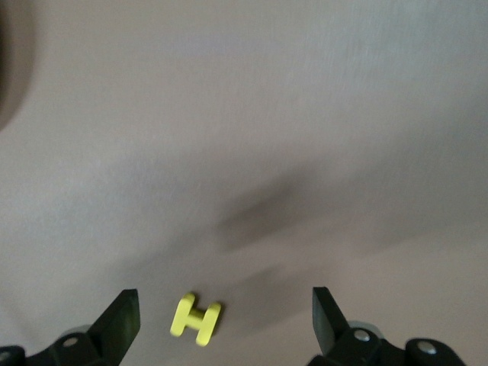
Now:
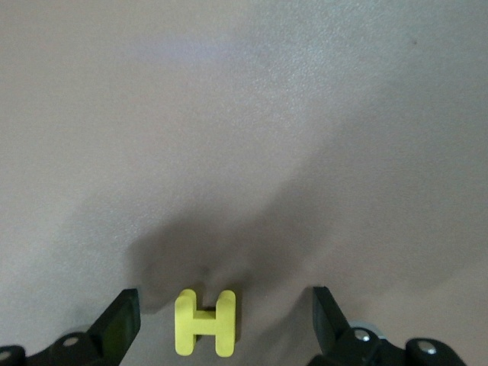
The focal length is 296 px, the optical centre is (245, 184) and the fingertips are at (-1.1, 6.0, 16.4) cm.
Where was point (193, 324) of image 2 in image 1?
[187, 318]
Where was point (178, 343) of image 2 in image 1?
[173, 326]
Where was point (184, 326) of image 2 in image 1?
[180, 317]
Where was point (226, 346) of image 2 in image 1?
[205, 338]
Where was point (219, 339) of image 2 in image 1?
[201, 333]
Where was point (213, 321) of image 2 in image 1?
[200, 320]
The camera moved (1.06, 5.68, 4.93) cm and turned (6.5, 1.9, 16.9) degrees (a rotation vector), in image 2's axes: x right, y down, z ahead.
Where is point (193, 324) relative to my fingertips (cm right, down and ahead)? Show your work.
Same point in image 1: (187, 318)
Lens distortion: small
Without the rotation = (187, 318) rotated by (-6.5, -1.9, -16.9) degrees = (222, 375)
Parallax in y = 375 − 324 = 51 px
Pixels from centre = 375 − 184 = 191 px
Depth = (focal length × move down − pixels from centre × move ahead) ÷ parallax = (296 × 5.68 − 191 × 4.93) ÷ 51 = (1681.28 − 941.63) ÷ 51 = 739.65 ÷ 51 = 14.5 cm
Right of the camera = (x − centre x) × depth ÷ focal length = (193 − 245) × 14.5 ÷ 296 = -2.5 cm
Down from the camera = (y − centre y) × depth ÷ focal length = (324 − 184) × 14.5 ÷ 296 = 6.9 cm
From the fingertips = (right, down, depth) − fingertips = (-2.5, 6.9, 14.5) − (-1.1, 6.0, 16.4) = (-1.4, 0.9, -1.9) cm
Is that point where the fingertips would close? yes
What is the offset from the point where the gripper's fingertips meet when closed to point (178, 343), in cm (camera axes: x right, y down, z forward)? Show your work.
Same point in image 1: (173, 326)
Lens distortion: small
Without the rotation = (173, 326) rotated by (-6.5, -1.9, -16.9) degrees = (210, 389)
Parallax in y = 389 − 343 = 46 px
Pixels from centre = 389 − 184 = 205 px
Depth = (focal length × move down − pixels from centre × move ahead) ÷ parallax = (296 × 5.68 − 205 × 4.93) ÷ 46 = (1681.28 − 1010.65) ÷ 46 = 670.63 ÷ 46 = 14.6 cm
Right of the camera = (x − centre x) × depth ÷ focal length = (178 − 245) × 14.6 ÷ 296 = -3.3 cm
Down from the camera = (y − centre y) × depth ÷ focal length = (343 − 184) × 14.6 ÷ 296 = 7.8 cm
From the fingertips = (right, down, depth) − fingertips = (-3.3, 7.8, 14.6) − (-1.1, 6.0, 16.4) = (-2.2, 1.8, -1.8) cm
Is that point where the fingertips would close? maybe
